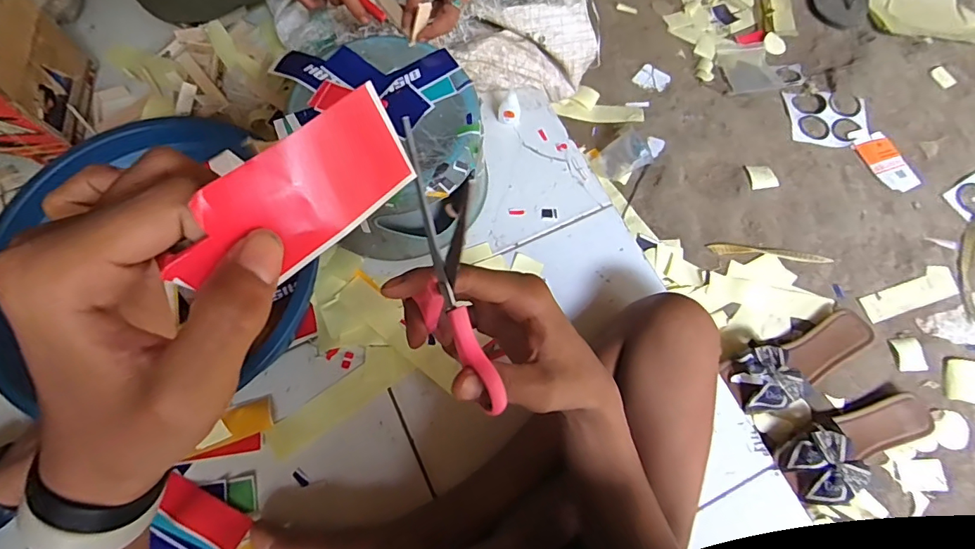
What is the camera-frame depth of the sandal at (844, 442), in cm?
66.9
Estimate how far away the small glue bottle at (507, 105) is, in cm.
72.7
